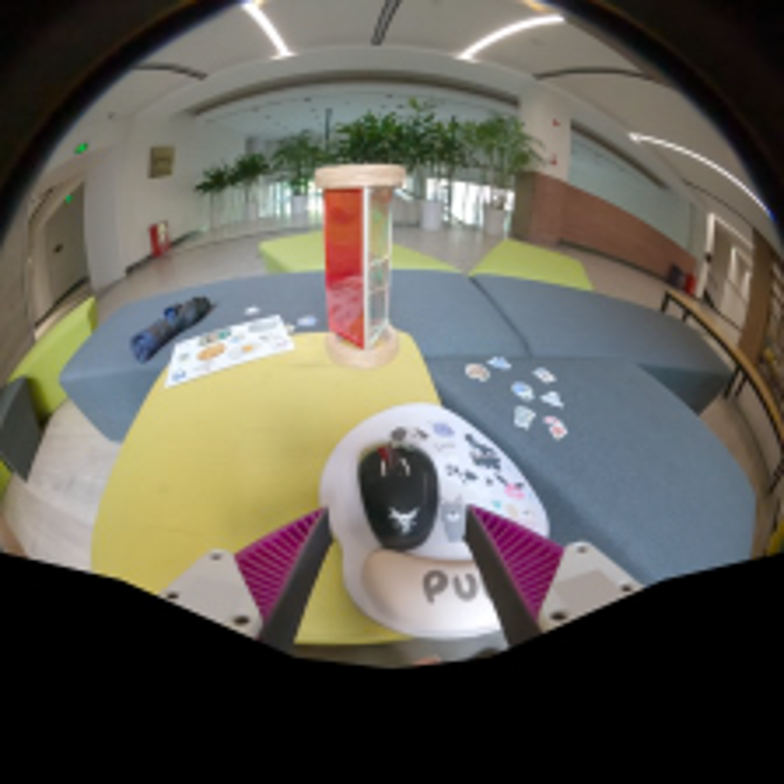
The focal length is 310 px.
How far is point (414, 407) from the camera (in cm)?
34.4
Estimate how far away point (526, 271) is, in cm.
101.1
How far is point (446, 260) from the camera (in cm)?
252.2
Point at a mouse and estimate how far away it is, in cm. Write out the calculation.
Location: (397, 484)
Opposite edges: (362, 497), (435, 497)
Size in the image = 435 - 362 = 73 px
Real size ~ 5.6 cm
Depth = focal length * real size / size in the image = 310 * 5.6 / 73 = 23.8 cm
